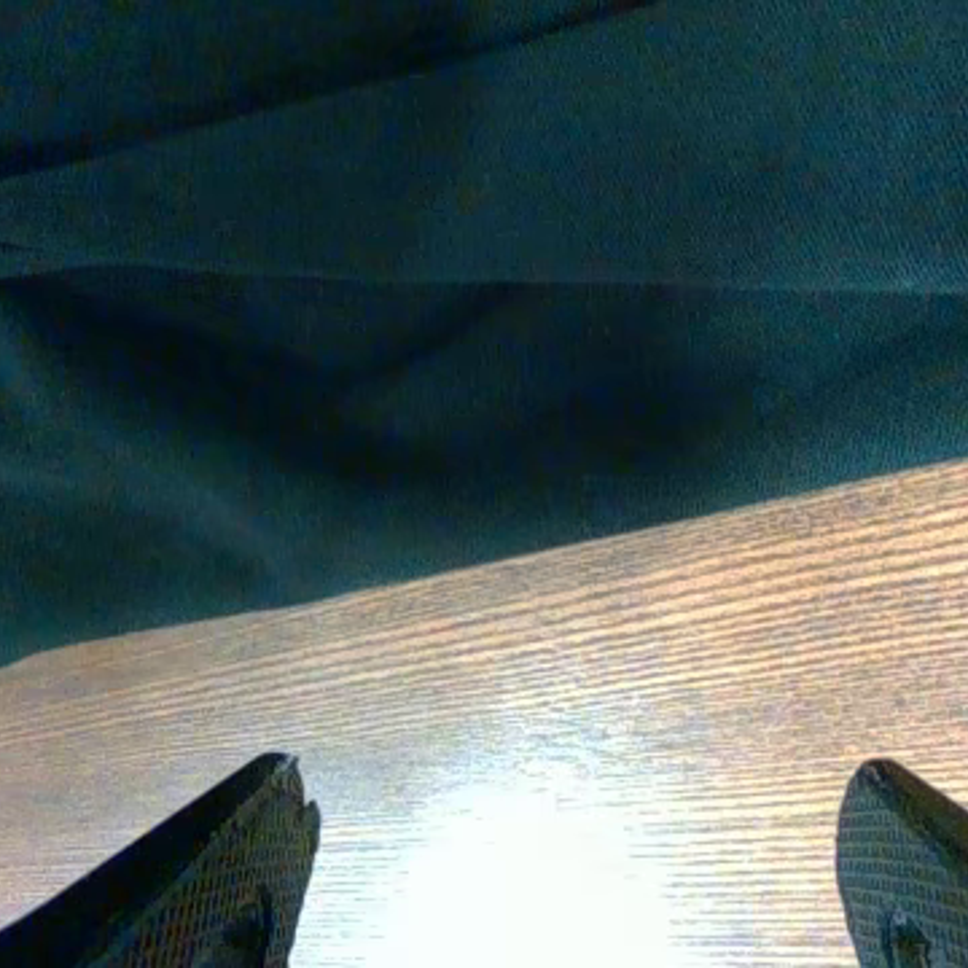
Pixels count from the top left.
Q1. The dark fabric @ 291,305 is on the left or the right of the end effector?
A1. left

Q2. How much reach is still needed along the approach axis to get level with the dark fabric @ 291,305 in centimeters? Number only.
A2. 12.4

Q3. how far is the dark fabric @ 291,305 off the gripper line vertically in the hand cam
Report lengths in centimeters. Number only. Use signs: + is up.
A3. +2.5

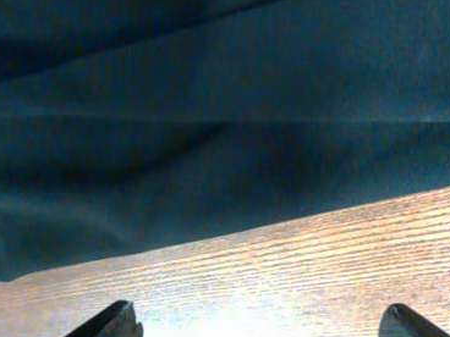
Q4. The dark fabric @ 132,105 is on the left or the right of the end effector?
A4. left

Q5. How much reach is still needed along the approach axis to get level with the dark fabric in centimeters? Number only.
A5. 12.2

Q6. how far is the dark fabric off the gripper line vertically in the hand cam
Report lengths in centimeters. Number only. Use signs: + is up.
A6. +2.2

